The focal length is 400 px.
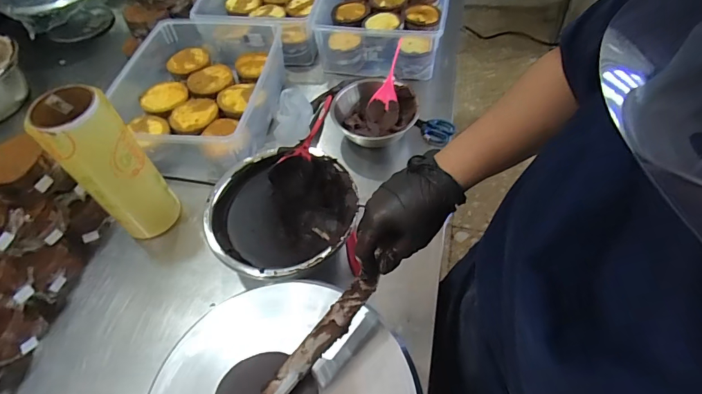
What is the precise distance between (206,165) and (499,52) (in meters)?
1.69

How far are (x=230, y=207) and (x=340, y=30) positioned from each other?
45.2 cm

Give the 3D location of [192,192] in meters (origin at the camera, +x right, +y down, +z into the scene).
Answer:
(-0.296, -0.008, 0.758)

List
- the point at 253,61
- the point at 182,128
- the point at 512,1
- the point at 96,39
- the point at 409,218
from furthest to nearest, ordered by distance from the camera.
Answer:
the point at 512,1
the point at 96,39
the point at 253,61
the point at 182,128
the point at 409,218

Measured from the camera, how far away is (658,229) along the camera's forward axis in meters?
0.22

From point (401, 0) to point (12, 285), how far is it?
37.00 inches

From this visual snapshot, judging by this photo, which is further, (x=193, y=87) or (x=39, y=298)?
(x=193, y=87)

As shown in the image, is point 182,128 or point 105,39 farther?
point 105,39

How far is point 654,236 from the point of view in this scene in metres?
0.21

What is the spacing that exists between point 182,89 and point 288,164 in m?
0.35

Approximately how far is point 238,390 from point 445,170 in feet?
0.95

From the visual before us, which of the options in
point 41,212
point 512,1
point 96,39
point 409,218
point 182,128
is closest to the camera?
point 409,218

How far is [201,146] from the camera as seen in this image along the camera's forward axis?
2.259 feet

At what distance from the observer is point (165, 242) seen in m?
0.72

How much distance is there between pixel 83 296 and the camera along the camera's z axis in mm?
657

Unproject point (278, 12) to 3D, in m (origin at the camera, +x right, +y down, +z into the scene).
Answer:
(-0.176, -0.448, 0.983)

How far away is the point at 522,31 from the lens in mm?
1969

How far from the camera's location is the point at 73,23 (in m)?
1.05

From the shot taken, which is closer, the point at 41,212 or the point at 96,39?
the point at 41,212

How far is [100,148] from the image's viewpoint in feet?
1.79

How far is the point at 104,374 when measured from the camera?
57.8 cm

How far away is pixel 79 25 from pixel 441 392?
1.22 metres

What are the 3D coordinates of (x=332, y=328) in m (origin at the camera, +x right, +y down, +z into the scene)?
(-0.018, 0.131, 0.402)
